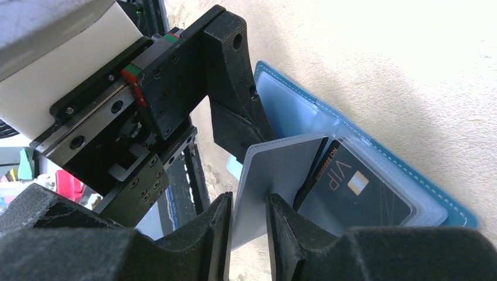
Q: Is the gap between the fingertips and the grey card located at (278, 159) smaller than 2 centimetres?
A) No
B) Yes
A: A)
Q: Distance from the end of the fingers to the greyish credit card located at (364, 204), please.
A) 0.9 centimetres
B) 6.3 centimetres
C) 3.2 centimetres
D) 1.7 centimetres
A: B)
